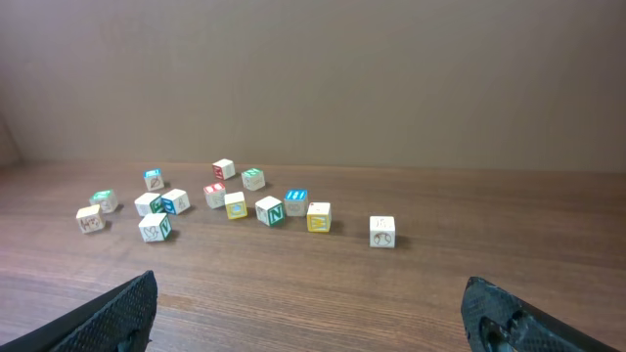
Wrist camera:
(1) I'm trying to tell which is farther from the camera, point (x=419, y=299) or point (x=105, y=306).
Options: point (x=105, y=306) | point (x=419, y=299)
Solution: point (x=419, y=299)
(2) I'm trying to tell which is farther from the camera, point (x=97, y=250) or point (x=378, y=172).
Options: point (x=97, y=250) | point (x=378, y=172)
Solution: point (x=378, y=172)
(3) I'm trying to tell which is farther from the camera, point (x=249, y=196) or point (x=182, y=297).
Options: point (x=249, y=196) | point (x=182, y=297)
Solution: point (x=249, y=196)
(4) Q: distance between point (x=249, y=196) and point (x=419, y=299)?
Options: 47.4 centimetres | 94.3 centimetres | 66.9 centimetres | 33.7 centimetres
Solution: 33.7 centimetres
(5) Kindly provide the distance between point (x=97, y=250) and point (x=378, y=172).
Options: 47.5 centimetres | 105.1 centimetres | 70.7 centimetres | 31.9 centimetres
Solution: 47.5 centimetres
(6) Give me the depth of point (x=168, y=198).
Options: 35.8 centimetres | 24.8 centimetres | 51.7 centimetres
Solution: 51.7 centimetres
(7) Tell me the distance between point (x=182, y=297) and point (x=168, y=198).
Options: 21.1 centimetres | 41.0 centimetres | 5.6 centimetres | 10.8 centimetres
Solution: 21.1 centimetres
